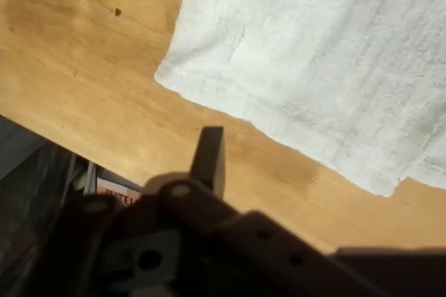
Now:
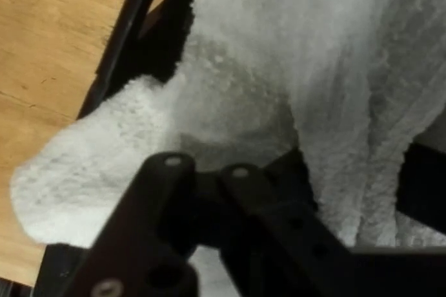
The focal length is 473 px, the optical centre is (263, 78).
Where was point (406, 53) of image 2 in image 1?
out of view
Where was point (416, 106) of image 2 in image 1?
out of view
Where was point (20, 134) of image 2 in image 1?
out of view
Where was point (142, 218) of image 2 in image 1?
on the gripper
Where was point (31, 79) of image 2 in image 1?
out of view
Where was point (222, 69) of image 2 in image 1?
out of view
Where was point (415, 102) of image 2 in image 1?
out of view
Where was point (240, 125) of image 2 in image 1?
out of view
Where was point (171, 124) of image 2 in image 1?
out of view
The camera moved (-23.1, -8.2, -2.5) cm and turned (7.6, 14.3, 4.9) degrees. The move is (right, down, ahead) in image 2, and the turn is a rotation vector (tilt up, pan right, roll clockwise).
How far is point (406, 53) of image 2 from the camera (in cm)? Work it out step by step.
Match in image 1: out of view, so can't triangulate
Depth by eye ~ 12.4 cm
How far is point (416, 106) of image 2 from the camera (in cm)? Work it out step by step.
Match in image 1: out of view, so can't triangulate
Depth by eye ~ 12.8 cm
